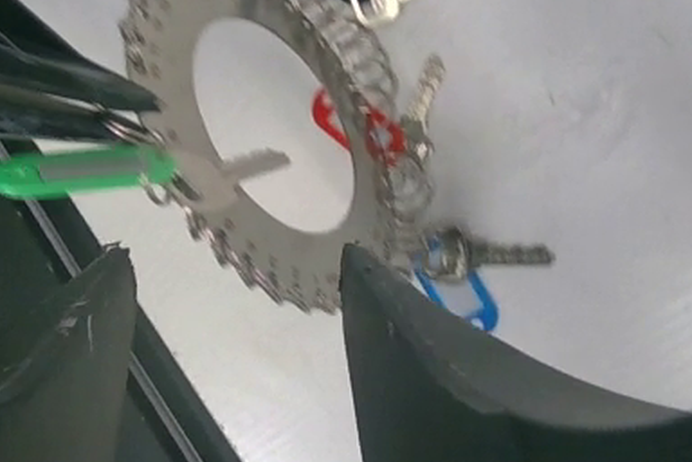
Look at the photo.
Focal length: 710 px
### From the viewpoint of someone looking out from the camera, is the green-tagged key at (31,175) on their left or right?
left

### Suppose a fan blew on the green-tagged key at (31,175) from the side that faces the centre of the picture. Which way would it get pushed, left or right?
left

